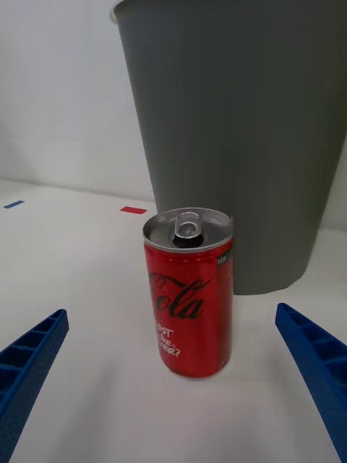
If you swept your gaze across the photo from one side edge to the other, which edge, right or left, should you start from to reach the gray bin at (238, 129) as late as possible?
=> left
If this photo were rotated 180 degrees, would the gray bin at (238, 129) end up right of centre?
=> no
